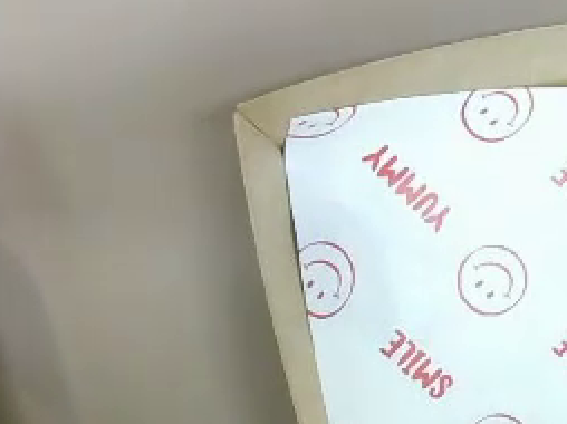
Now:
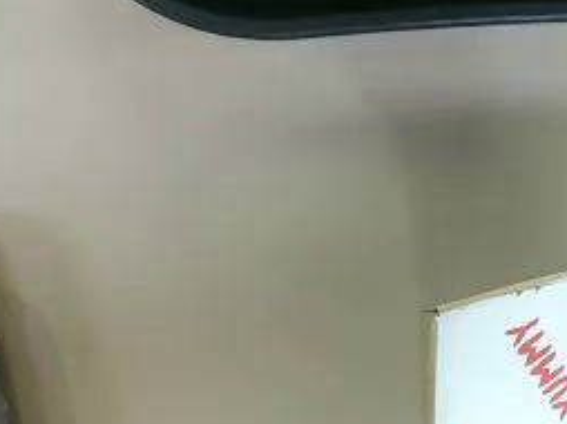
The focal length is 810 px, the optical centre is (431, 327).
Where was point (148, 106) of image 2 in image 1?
out of view
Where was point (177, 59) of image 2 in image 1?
out of view
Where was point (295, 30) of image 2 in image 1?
out of view
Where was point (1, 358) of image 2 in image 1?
out of view
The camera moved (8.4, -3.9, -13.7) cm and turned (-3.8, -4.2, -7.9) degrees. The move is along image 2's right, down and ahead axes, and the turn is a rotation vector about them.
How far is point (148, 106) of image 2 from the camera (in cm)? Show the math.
Match in image 1: out of view, so can't triangulate
Depth by eye ≈ 30.5 cm
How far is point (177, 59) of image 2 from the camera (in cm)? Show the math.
Match in image 1: out of view, so can't triangulate
Depth by eye ≈ 30.1 cm
